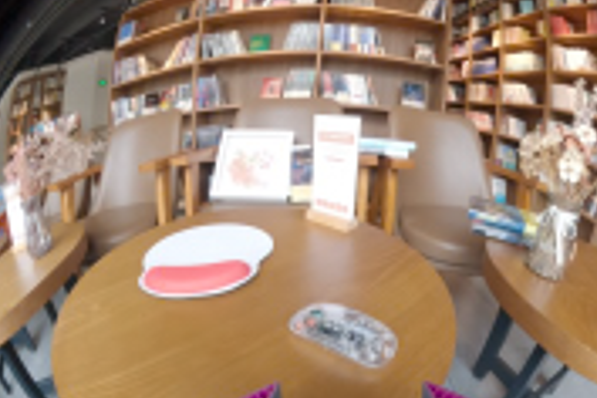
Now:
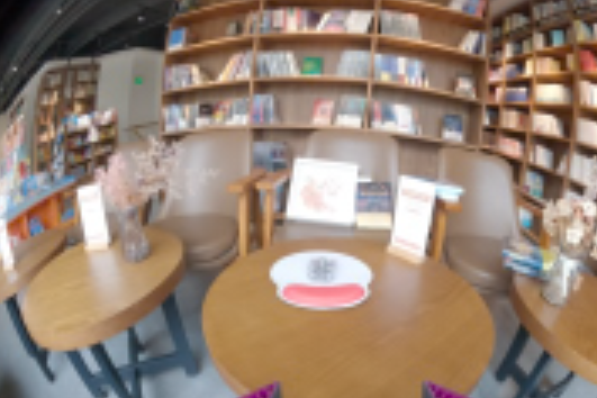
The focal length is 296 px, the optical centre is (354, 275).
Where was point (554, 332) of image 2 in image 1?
[552, 317]
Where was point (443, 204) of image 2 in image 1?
[389, 161]
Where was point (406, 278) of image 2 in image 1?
[323, 248]
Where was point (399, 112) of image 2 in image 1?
[352, 83]
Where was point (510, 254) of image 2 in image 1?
[480, 215]
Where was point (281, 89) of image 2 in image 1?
[228, 70]
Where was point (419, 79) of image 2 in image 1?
[374, 47]
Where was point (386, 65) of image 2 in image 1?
[336, 35]
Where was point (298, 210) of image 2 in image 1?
[226, 188]
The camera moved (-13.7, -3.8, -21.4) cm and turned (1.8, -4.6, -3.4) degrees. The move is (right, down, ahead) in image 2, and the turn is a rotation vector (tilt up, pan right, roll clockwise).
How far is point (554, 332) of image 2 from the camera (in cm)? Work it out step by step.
Same point in image 1: (552, 317)
Lens distortion: too large to triangulate
Depth by eye: about 56.3 cm
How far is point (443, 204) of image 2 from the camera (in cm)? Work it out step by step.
Same point in image 1: (389, 161)
Lens distortion: too large to triangulate
Depth by eye: about 103.2 cm
